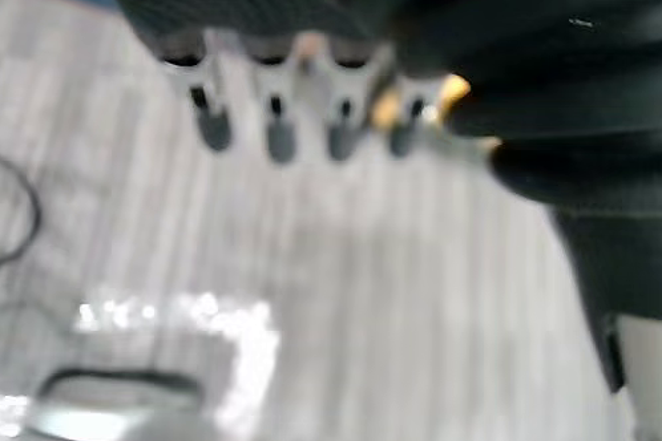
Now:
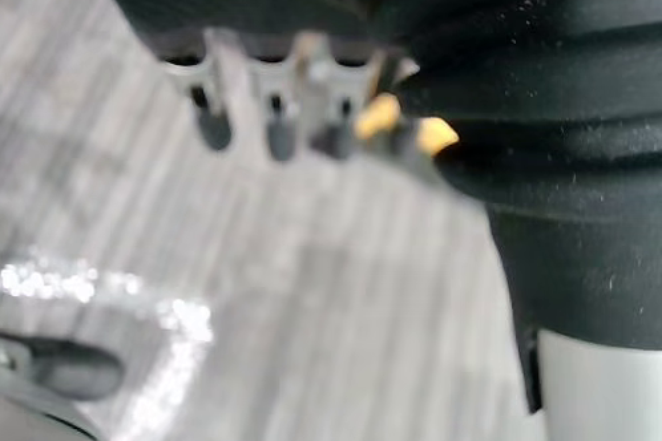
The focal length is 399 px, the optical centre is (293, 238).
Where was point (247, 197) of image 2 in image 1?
[285, 202]
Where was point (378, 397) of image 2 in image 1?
[435, 369]
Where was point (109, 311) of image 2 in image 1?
[182, 333]
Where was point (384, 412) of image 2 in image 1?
[443, 382]
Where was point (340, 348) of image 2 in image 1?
[394, 330]
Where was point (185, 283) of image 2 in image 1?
[243, 293]
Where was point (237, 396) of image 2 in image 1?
[309, 391]
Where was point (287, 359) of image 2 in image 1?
[348, 349]
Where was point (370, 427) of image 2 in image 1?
[432, 398]
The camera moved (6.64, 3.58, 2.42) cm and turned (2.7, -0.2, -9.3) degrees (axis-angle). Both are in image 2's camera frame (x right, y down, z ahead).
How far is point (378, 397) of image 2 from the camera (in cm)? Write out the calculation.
Same point in image 1: (435, 369)
Lens distortion: small
With the camera's turn undone = (435, 369) rotated by (-2.7, 0.2, 9.3) degrees = (414, 412)
Shift in x = 414 - 378 = 36 px
Pixels from centre = 414 - 293 = 121 px
Depth = (focal length * move right - pixels from centre * move ahead) / shift = (399 * 6.64 - 121 * 2.42) / 36 = (2649.36 - 292.82) / 36 = 2356.54 / 36 = 65.5 cm
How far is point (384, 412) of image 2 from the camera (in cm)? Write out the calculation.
Same point in image 1: (443, 382)
Lens distortion: small
With the camera's turn undone = (443, 382) rotated by (-2.7, 0.2, 9.3) degrees = (420, 427)
Shift in x = 420 - 384 = 36 px
Pixels from centre = 420 - 293 = 127 px
Depth = (focal length * move right - pixels from centre * move ahead) / shift = (399 * 6.64 - 127 * 2.42) / 36 = (2649.36 - 307.34) / 36 = 2342.02 / 36 = 65.1 cm
